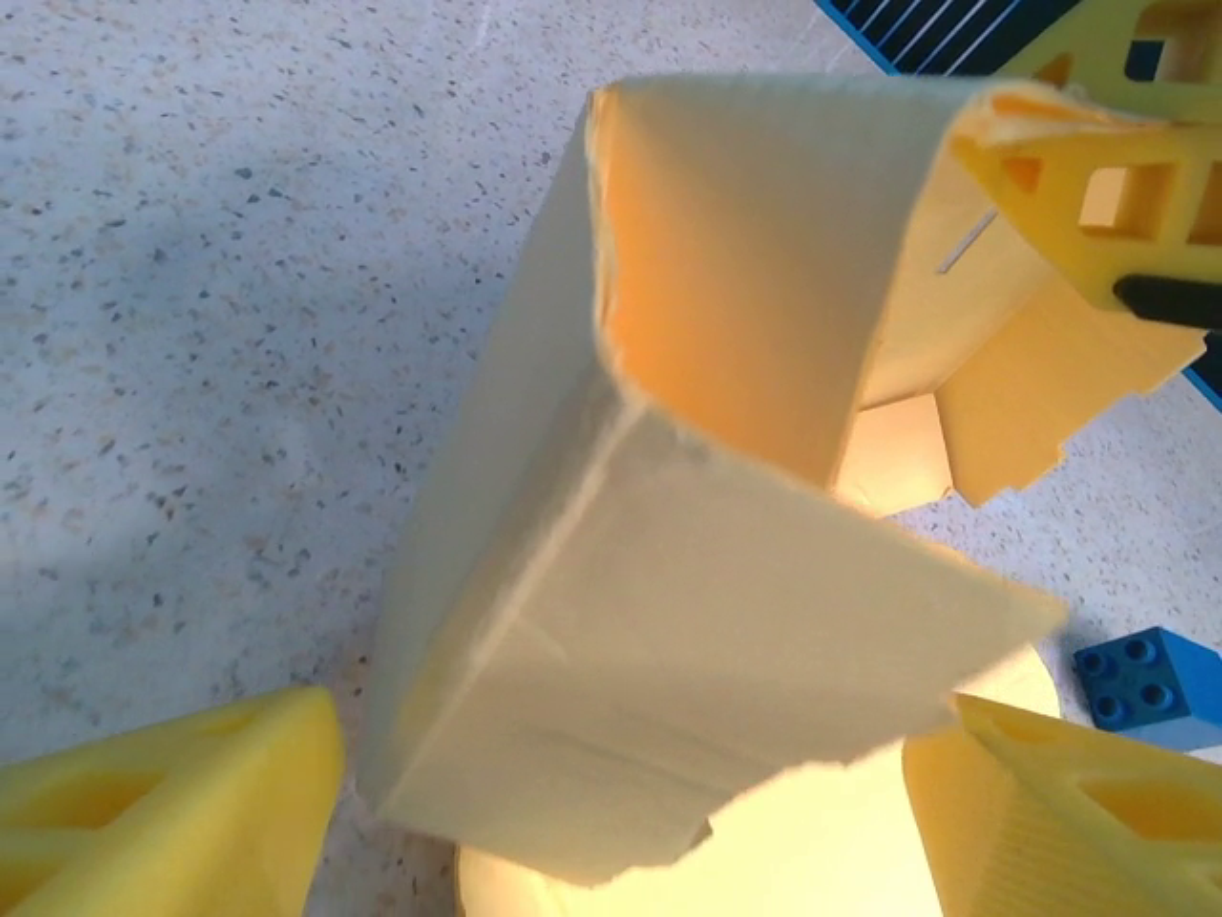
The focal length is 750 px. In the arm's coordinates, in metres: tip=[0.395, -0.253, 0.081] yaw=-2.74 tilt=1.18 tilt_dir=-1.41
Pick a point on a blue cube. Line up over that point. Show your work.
Blue cube: at (1152, 682)
Spot straight below the gripper: (621, 730)
Offset right in the image ≈ 0.236 m
Offset up in the image ≈ 0.063 m
Image right, in the arm's axes = (cos(yaw), sin(yaw)) = (cos(-2.74), sin(-2.74)) = (-0.920, -0.391)
Image up, in the arm's axes = (-sin(yaw), cos(yaw)) = (0.391, -0.920)
Move = offset right × image right + offset up × image up = 0.236 × (-0.920, -0.391) + 0.063 × (0.391, -0.920) = (-0.192, -0.150) m
Target = tip + move = (0.395, -0.253) + (-0.192, -0.150) = (0.203, -0.403) m
Length of the move = √((-0.192)² + (-0.150)²) = 0.244 m
Lined up already (within 0.02 m)? 0.244 ≥ 0.02, so no
